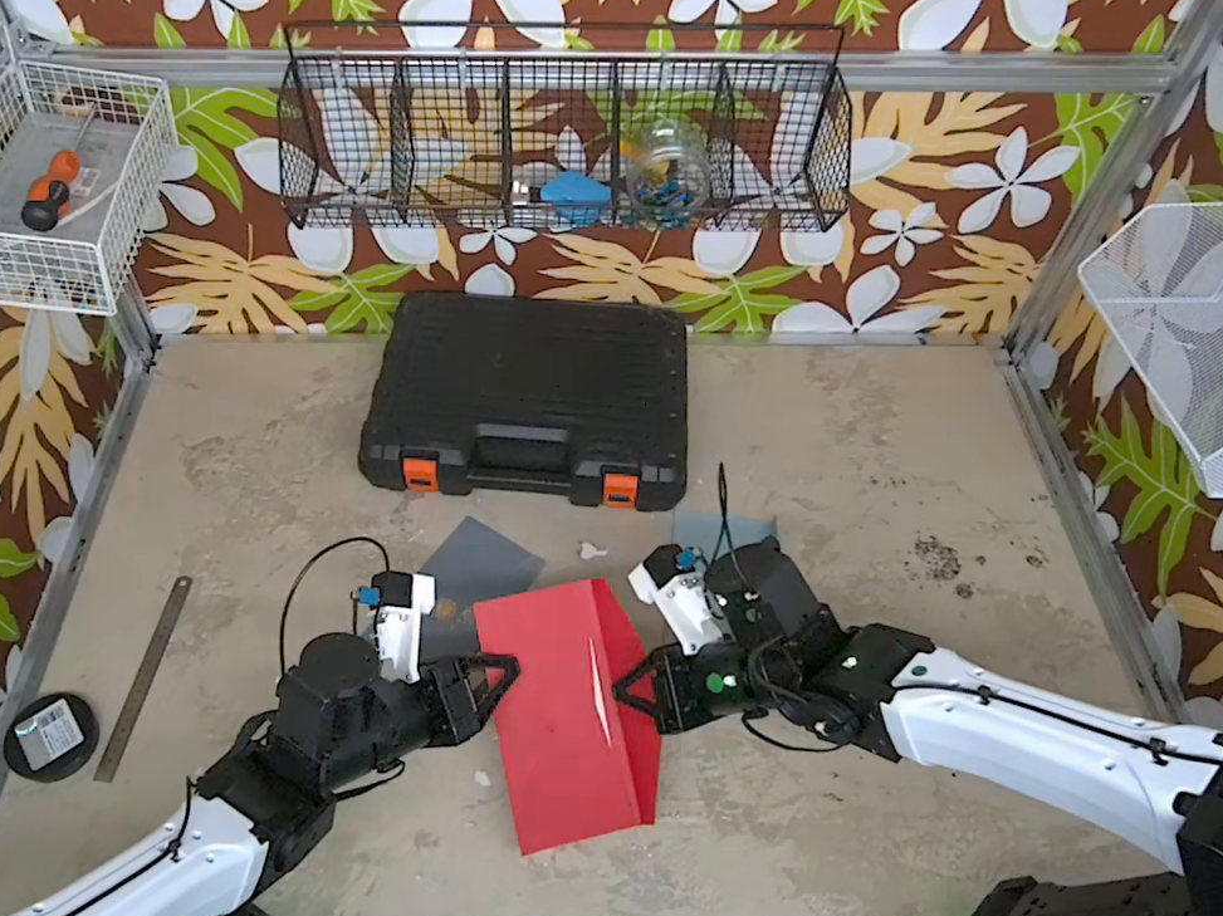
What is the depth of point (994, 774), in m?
0.549
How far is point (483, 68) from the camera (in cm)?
93.7
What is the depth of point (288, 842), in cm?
62.1
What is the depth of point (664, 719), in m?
0.728
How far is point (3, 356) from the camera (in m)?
0.961
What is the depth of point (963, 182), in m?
1.084
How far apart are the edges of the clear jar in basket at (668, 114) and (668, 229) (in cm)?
11.8
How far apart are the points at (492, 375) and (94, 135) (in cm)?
48.8
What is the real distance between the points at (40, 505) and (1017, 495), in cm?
112.6
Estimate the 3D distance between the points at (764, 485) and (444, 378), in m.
0.401
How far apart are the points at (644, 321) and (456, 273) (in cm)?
25.0
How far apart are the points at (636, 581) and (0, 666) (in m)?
0.673
